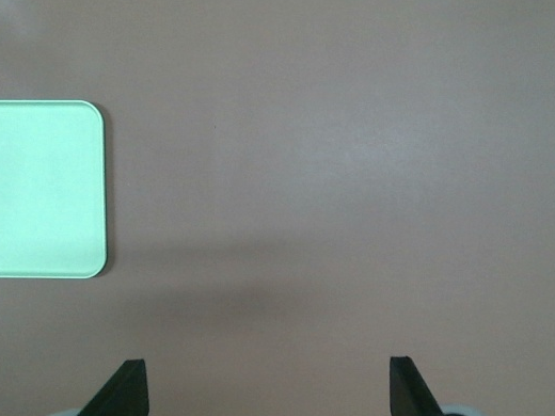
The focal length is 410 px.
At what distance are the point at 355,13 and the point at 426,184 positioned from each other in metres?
0.269

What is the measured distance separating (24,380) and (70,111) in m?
0.423

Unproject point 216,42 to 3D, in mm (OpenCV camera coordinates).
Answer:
(-90, -243, 611)

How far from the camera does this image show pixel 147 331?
2.090 ft

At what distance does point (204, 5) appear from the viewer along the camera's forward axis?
610mm

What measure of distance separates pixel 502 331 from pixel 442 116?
33.4cm

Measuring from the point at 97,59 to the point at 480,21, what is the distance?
1.851 feet

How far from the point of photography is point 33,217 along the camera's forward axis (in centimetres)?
63.7

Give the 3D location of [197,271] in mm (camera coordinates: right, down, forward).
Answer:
(-120, 96, 628)

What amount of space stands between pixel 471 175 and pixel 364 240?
184mm

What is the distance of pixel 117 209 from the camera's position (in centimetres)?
63.2

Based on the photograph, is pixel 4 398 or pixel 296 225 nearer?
pixel 296 225

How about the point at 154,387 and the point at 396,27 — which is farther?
the point at 154,387

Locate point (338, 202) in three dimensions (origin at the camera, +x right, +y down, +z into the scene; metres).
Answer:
(0.091, -0.009, 0.610)

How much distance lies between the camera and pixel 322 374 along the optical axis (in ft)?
2.042

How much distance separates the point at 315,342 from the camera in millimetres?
621

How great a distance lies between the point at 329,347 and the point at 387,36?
46.8 centimetres

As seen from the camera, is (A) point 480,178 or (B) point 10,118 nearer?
(A) point 480,178

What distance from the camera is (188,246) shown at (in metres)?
0.627

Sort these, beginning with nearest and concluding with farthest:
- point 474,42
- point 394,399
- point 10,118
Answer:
point 394,399 < point 474,42 < point 10,118

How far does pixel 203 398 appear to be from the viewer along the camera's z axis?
63.6 centimetres

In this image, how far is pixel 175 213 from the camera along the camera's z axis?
0.627m

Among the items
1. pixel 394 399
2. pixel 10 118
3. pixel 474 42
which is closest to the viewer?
pixel 394 399
